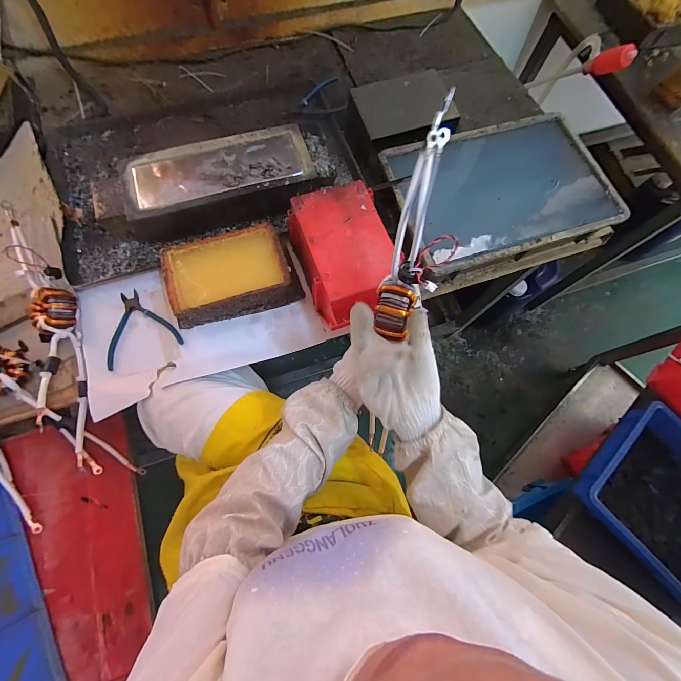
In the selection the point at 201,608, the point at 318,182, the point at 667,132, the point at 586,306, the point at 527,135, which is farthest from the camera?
the point at 586,306

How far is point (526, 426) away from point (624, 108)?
1.12 meters

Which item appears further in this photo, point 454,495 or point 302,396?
point 302,396

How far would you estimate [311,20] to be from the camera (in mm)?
855

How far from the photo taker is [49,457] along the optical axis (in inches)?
22.46

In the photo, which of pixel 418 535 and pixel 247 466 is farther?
pixel 247 466

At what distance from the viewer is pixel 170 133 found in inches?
27.81

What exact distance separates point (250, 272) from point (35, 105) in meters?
0.70

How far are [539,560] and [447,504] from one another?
0.09m

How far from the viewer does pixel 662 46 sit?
3.090ft

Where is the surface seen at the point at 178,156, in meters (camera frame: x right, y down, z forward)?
(-0.302, -0.342, 0.599)

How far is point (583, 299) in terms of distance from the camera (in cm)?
151.6

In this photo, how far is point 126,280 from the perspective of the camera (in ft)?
1.99

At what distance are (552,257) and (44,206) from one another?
1.05m

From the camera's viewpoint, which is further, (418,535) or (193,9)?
(193,9)

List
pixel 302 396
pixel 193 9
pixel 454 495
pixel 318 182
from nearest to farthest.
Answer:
pixel 454 495
pixel 302 396
pixel 318 182
pixel 193 9

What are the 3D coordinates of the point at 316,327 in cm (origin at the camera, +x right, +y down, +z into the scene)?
(-4.4, -2.4, 59.0)

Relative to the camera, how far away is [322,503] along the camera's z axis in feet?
1.37

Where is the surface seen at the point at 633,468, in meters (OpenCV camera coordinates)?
(0.672, 0.294, 0.738)

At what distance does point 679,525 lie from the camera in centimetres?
74.9

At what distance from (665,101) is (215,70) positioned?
1190 millimetres

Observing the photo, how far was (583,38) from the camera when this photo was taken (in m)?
0.96

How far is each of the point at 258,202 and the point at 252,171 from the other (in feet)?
0.18
